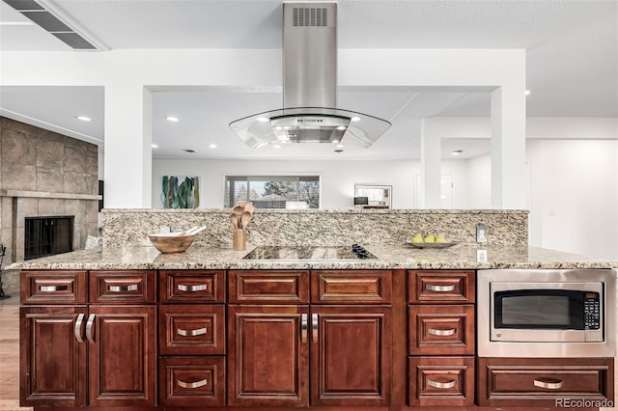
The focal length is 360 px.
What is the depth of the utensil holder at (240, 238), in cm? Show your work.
Opposite edges: (239, 228), (239, 251)
Physical size ≈ 14.7 cm
Apparent size = 251 - 228 = 23 px
Distance = focal length * physical size / apparent size = 360 * 14.7 / 23 = 230.1 cm
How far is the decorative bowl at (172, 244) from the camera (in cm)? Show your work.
Opposite edges: (148, 238), (195, 237)
Physical size ≈ 27.8 cm
Apparent size = sqrt((195 - 148)^2 + (238 - 237)^2) = 47 px
Distance = focal length * physical size / apparent size = 360 * 27.8 / 47 = 212.9 cm
